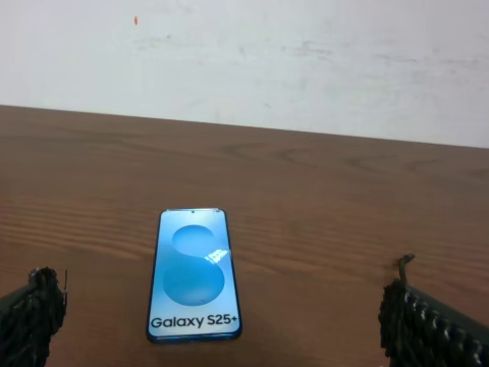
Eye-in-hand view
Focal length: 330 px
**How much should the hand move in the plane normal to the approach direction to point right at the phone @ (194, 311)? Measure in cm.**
2.3 cm to the left, 14.0 cm down

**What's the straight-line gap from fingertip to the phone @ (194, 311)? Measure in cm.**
19.0 cm

